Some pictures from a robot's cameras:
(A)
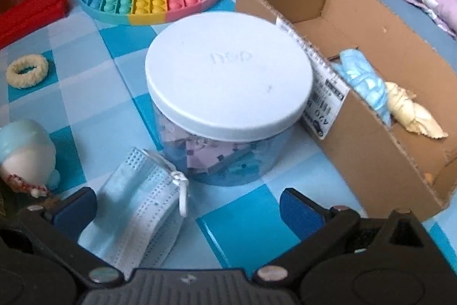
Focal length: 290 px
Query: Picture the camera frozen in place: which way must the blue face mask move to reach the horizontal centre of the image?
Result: Right
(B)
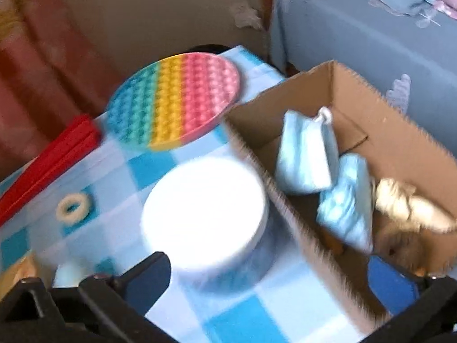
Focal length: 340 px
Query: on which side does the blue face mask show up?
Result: Right
